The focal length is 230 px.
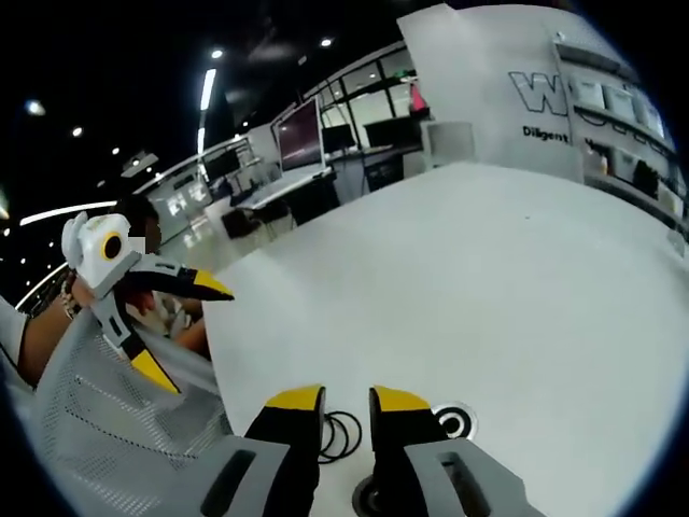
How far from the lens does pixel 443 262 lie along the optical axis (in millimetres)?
311

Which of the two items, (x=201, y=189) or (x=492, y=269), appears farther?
(x=201, y=189)

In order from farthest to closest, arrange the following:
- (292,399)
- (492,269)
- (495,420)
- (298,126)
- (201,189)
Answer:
(201,189), (298,126), (492,269), (495,420), (292,399)

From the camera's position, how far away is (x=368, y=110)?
305.2cm

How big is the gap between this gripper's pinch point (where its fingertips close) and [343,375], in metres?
0.085

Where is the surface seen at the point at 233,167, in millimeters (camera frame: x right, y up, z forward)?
(-1781, 1681, 2954)

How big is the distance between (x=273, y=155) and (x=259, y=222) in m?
1.991

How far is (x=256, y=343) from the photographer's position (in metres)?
0.267

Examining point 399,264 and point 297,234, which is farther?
point 297,234

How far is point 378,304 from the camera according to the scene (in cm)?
27.4

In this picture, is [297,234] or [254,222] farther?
[254,222]

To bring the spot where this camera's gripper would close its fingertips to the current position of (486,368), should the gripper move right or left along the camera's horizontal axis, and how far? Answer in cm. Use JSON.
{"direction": "right", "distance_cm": 12.0}

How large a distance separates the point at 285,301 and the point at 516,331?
30.2 centimetres

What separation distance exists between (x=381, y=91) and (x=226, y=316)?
3.830m

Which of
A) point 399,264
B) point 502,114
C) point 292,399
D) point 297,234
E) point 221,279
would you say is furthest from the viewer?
point 502,114

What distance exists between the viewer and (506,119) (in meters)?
1.399

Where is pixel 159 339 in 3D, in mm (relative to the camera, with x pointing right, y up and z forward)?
(-241, -83, 211)

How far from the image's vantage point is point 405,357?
20.3 centimetres

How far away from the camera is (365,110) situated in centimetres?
308.5

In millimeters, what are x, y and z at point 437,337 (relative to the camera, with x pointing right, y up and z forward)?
(91, -63, 210)

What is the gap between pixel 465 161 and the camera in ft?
4.690

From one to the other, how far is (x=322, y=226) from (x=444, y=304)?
379mm

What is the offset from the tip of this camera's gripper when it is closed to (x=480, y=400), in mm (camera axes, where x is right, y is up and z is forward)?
(106, -41, 17)

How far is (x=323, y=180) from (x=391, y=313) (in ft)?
1.935

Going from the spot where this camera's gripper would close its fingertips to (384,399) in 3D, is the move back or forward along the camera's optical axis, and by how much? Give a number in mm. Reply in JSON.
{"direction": "back", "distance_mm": 34}

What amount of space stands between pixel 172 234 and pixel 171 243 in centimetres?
21.5

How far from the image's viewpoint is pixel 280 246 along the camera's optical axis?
0.514 m
